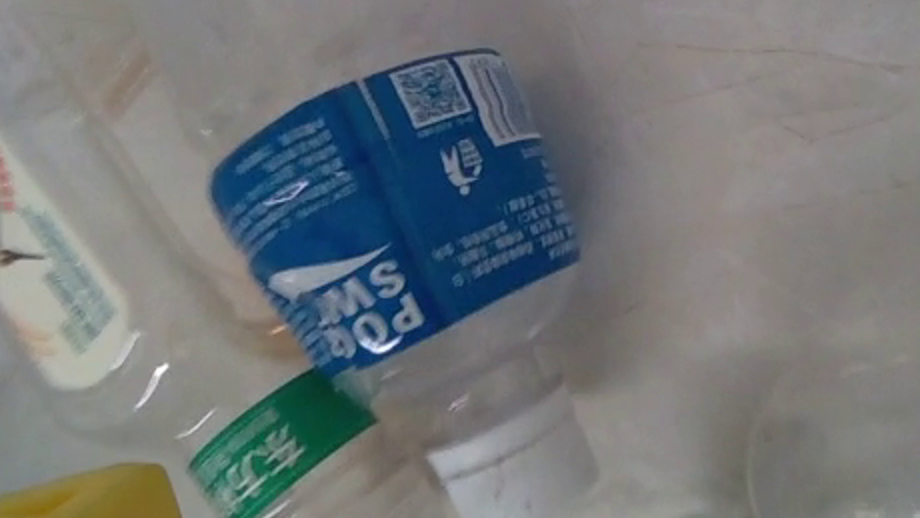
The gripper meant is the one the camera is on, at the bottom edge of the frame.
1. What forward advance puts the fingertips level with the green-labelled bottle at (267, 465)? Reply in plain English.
56 mm or so.
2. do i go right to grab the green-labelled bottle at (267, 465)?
no
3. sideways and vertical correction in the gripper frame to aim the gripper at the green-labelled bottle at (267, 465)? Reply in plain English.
The in-plane displacement from the gripper axis to the green-labelled bottle at (267, 465) amounts to 63 mm to the left and 50 mm down.
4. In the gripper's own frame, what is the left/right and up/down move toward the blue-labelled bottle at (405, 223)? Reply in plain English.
That's 27 mm to the left and 10 mm up.
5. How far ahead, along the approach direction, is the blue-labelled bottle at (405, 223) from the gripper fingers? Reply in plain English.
Something like 52 mm.
